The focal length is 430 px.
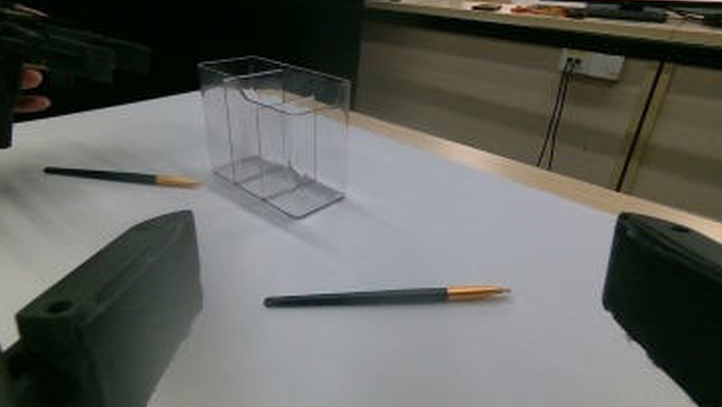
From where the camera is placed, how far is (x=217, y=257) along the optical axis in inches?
11.61

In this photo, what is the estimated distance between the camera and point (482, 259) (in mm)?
305

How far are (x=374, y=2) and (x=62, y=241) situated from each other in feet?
5.036

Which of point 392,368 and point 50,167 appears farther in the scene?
point 50,167

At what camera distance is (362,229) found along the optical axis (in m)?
0.334

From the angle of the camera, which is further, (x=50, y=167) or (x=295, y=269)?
(x=50, y=167)

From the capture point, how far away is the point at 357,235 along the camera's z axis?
32.6cm

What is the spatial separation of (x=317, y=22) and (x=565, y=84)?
31.84 inches

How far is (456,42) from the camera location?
1.528 metres

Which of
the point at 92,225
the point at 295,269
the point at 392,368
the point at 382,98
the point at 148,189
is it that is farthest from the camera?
the point at 382,98

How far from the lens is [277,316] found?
0.248m

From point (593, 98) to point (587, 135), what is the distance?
123mm

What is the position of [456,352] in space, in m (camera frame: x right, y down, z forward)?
(0.051, 0.079, 0.230)

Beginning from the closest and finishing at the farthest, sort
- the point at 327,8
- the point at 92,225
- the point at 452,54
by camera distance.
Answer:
the point at 92,225
the point at 327,8
the point at 452,54

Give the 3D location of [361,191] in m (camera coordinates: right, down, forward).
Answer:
(0.000, -0.011, 0.388)

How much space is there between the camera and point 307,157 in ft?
1.078

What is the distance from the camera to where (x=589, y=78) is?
4.369 feet

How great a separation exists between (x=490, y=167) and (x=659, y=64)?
1073 mm

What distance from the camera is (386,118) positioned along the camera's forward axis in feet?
5.984

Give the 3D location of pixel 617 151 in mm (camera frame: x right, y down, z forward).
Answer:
(819, -165, 1370)

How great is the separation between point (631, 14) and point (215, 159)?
147.8 centimetres

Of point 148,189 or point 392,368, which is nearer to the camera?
point 392,368

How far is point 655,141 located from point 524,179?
111.4 cm
